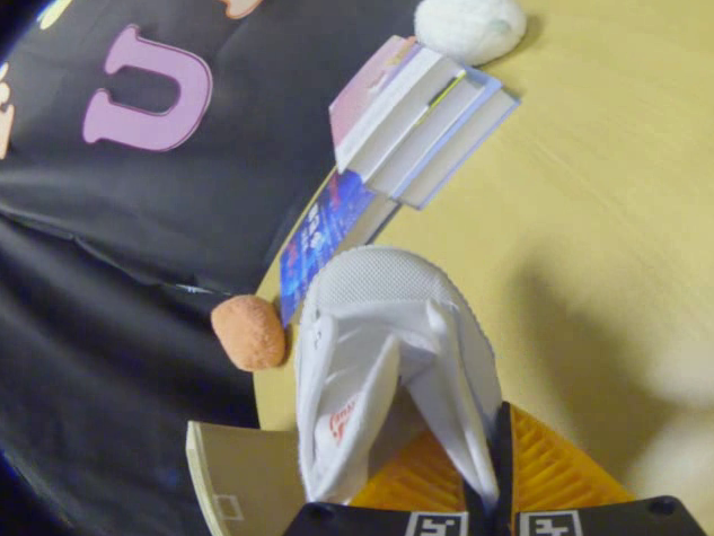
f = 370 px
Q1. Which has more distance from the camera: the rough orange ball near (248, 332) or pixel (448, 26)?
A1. the rough orange ball near (248, 332)

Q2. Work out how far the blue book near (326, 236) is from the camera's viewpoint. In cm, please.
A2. 49.4 cm

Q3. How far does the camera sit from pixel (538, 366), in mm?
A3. 214 mm

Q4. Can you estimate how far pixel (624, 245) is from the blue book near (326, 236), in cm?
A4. 37.3 cm

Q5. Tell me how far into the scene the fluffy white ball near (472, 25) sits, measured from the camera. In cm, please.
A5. 30.6 cm

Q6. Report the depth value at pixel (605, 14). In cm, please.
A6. 24.2 cm

